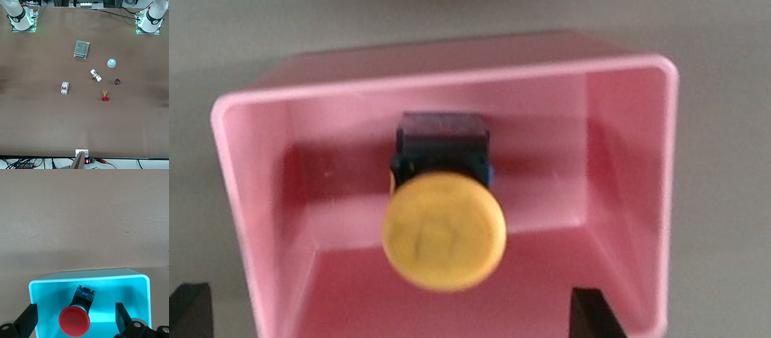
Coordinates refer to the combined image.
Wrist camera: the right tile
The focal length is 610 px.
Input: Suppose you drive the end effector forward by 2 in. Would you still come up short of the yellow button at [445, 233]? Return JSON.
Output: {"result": false}
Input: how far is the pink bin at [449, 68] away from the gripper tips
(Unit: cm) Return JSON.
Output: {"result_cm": 7}
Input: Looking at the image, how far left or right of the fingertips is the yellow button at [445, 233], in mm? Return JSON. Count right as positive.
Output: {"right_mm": 13}
